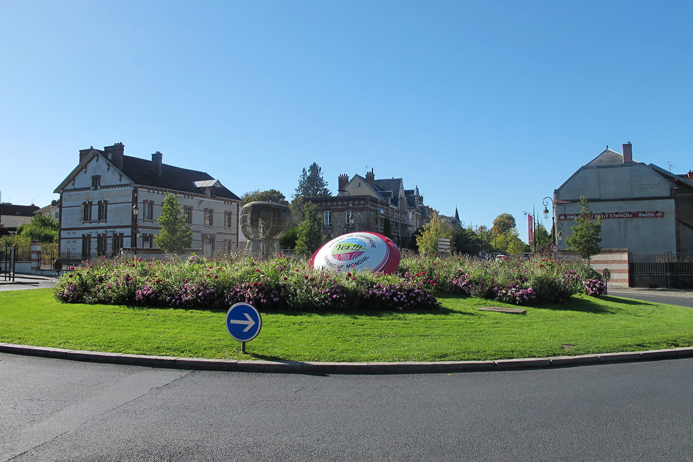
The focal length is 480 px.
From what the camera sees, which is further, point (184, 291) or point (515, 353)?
point (184, 291)

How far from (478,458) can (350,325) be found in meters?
6.01

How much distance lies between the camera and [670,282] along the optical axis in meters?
28.2

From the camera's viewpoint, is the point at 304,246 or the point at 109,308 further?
the point at 304,246

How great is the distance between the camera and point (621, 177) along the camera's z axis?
1593 inches

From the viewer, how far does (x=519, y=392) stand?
646 cm

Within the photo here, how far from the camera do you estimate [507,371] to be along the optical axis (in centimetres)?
769

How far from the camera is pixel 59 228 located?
49.6 metres

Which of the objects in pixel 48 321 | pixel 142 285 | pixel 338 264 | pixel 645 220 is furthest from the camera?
pixel 645 220

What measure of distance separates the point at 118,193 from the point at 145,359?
42.7m

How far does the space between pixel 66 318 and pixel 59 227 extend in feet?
149

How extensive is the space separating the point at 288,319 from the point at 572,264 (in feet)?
42.4

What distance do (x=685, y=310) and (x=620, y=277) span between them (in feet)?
51.1

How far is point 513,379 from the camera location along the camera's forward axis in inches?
284

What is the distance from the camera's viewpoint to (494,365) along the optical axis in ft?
25.4

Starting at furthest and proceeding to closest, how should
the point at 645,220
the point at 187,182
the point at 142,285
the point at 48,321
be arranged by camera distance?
the point at 187,182, the point at 645,220, the point at 142,285, the point at 48,321

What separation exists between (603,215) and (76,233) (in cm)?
4951

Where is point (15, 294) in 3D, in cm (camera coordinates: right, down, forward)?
(-1168, 226, 1689)

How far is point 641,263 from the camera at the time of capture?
2883cm

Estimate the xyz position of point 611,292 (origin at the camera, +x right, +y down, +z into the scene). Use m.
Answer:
(13.86, 3.20, 25.03)

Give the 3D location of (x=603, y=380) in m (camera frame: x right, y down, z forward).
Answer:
(3.85, 2.24, 7.18)

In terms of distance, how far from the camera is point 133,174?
46.2 metres

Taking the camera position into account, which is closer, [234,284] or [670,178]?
[234,284]
